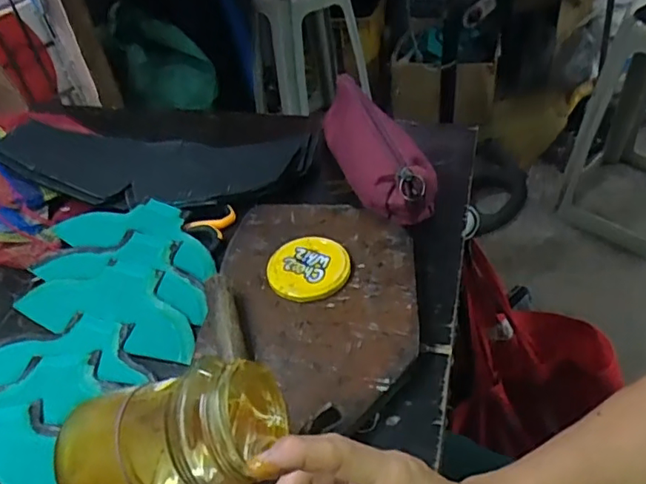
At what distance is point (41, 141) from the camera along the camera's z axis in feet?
2.197

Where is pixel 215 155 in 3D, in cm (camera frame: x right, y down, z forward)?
(-12.0, -9.7, 62.9)

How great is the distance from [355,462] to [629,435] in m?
0.180

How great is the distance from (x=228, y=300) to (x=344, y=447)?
0.192 metres

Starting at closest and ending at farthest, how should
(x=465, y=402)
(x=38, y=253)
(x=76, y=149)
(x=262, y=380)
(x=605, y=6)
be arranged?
1. (x=262, y=380)
2. (x=38, y=253)
3. (x=76, y=149)
4. (x=465, y=402)
5. (x=605, y=6)

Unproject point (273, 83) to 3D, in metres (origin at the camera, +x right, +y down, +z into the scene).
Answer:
(-0.200, -0.642, 2.277)

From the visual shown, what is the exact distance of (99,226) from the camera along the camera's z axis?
22.90 inches

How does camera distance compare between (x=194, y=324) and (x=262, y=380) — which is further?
(x=194, y=324)

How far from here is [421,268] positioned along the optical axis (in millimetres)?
503

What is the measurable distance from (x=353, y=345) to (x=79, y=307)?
0.257 metres

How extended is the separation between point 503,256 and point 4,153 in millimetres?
1122

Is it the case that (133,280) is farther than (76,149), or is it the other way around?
(76,149)

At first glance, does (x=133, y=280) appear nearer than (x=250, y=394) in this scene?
No

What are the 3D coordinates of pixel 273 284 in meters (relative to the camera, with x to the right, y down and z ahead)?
(-0.042, 0.036, 0.481)

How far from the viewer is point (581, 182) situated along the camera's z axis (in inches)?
61.91

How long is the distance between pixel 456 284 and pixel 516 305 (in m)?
0.423

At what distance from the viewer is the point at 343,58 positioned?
7.036 feet

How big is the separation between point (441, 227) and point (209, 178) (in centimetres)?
24.7

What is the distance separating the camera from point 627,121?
152.9 cm

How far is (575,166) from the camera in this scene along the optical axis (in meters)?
1.438

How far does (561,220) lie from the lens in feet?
4.982

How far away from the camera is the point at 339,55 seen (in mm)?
2132

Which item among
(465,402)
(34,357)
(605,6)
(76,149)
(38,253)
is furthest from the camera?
(605,6)
